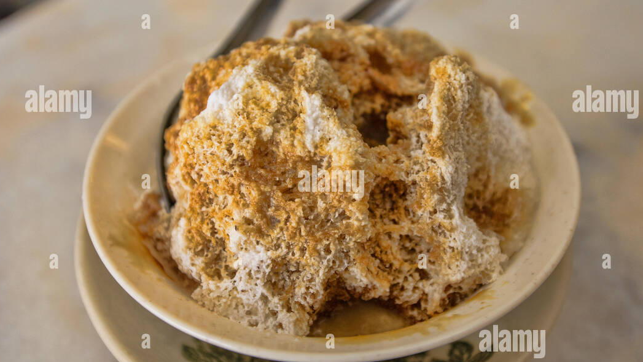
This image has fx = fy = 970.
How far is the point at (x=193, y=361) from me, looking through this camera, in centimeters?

28.0 cm.

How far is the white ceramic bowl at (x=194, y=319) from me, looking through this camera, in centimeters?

25.1 cm.

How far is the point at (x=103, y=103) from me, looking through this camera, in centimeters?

41.0 cm.

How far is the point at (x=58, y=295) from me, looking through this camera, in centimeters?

32.9 cm.

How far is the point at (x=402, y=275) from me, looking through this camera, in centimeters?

27.2 cm.

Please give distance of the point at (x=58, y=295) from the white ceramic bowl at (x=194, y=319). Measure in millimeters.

96 mm.

